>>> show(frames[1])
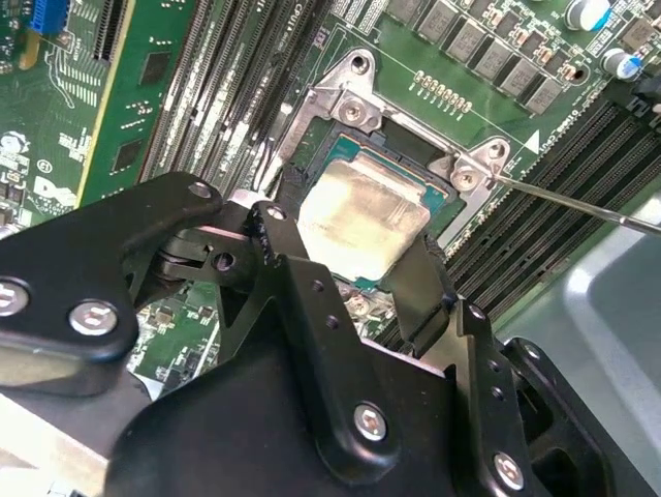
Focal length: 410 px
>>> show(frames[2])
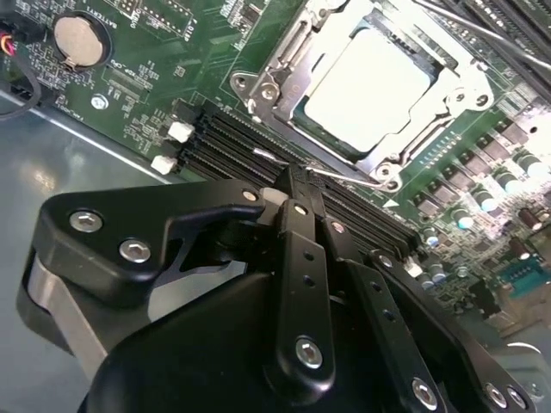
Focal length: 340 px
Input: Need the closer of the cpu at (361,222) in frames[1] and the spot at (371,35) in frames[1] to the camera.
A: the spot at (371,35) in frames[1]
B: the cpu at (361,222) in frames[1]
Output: A
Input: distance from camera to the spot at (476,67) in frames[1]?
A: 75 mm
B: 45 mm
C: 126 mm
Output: C
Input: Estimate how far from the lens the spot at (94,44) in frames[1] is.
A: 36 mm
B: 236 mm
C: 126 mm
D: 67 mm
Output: C
